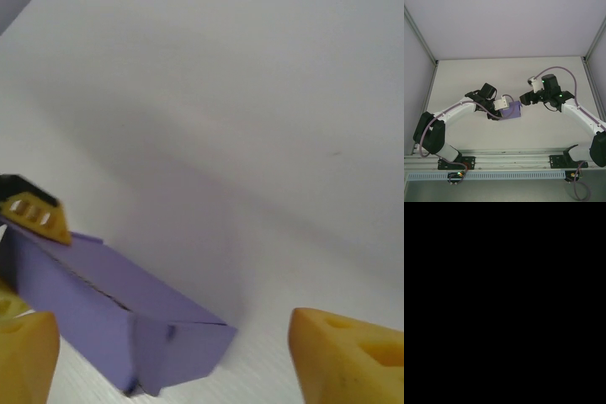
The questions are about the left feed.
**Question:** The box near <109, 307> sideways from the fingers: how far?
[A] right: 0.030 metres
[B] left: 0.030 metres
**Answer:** [B] left: 0.030 metres

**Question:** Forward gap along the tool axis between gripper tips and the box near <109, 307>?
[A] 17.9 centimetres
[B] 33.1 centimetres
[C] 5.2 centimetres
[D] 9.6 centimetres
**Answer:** [C] 5.2 centimetres

